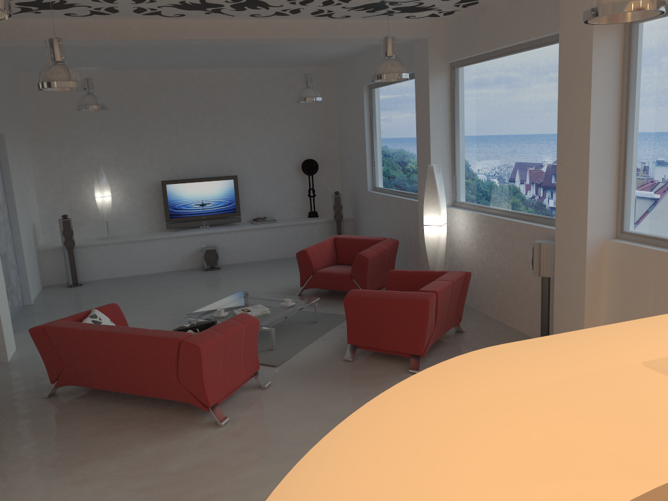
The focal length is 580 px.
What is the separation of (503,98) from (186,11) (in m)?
3.45

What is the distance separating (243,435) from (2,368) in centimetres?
323

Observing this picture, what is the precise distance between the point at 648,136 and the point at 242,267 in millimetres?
7062

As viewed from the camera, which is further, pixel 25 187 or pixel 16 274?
pixel 25 187

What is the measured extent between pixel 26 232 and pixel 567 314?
25.3ft

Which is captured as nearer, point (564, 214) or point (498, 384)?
point (498, 384)

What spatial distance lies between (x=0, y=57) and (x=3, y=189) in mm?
1808

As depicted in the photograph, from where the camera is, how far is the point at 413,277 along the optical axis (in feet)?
20.6

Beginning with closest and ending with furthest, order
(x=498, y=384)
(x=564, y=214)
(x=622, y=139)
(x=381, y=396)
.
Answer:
(x=498, y=384)
(x=381, y=396)
(x=622, y=139)
(x=564, y=214)

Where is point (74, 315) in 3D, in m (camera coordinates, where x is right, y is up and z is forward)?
(-2.38, -0.60, 5.31)

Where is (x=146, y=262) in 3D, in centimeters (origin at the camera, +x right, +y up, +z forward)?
(-327, -21, 1009)

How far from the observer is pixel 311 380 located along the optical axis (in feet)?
17.5

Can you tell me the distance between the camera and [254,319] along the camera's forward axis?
5131mm

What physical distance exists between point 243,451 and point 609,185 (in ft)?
11.9

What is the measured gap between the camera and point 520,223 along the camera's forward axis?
605cm

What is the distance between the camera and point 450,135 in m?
7.40

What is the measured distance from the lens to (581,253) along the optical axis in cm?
495

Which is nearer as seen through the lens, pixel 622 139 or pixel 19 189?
pixel 622 139

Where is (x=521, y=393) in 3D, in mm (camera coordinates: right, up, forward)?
(332, -253, 1024)

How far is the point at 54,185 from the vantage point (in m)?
9.98

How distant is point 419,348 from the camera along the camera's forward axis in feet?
17.6

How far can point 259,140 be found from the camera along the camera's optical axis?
10936mm

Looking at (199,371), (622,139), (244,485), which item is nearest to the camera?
(244,485)
